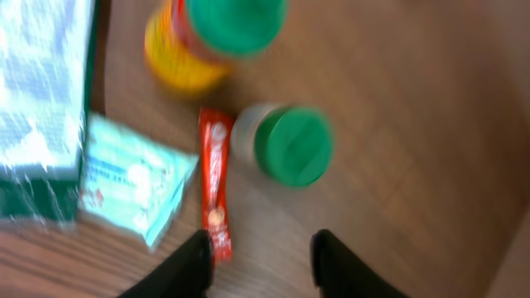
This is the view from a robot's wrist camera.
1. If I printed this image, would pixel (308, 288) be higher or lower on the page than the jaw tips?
lower
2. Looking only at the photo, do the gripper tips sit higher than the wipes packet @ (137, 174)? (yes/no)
no
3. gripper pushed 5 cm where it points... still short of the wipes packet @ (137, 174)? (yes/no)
yes
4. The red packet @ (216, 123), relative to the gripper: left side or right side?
left
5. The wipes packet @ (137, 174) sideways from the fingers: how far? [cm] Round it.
left by 10 cm
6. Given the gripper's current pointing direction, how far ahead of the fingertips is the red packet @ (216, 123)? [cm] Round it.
17 cm
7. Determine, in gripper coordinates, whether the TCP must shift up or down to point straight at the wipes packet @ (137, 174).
down
